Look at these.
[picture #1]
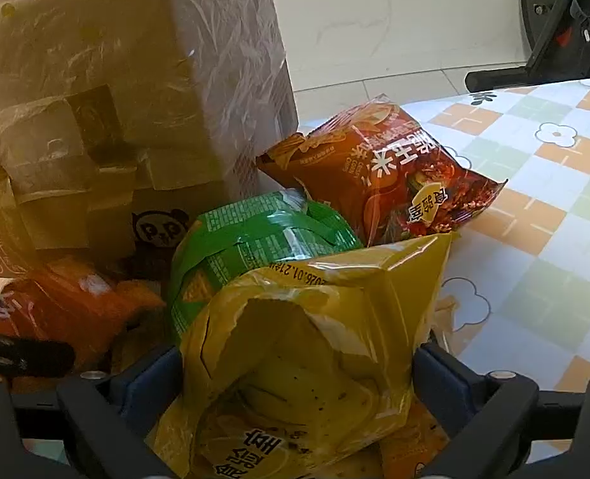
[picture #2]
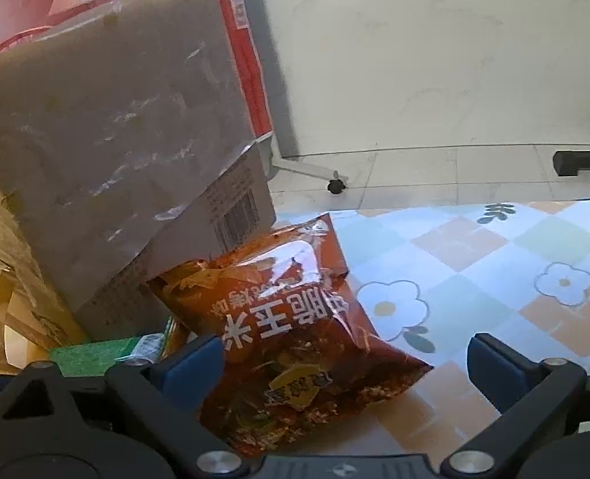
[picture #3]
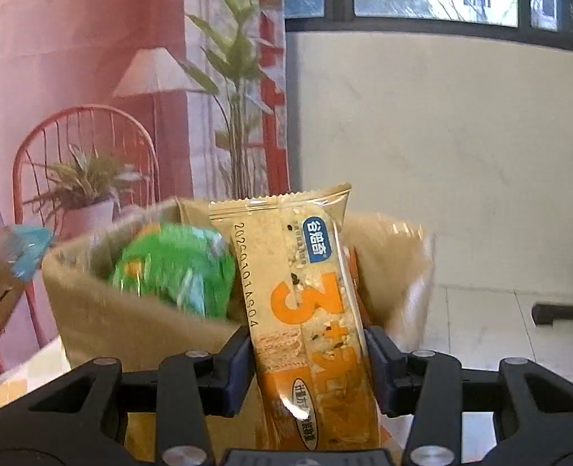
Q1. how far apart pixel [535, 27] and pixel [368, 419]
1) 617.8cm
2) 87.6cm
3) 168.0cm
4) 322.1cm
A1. 3

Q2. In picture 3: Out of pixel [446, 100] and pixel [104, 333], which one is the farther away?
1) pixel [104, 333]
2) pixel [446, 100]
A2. 2

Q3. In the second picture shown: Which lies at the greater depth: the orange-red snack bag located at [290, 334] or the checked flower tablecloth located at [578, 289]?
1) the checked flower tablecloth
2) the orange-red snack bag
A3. 1

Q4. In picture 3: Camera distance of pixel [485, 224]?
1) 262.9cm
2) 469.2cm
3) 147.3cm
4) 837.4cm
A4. 3

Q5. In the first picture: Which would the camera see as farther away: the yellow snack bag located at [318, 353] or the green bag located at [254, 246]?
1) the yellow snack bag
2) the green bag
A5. 2

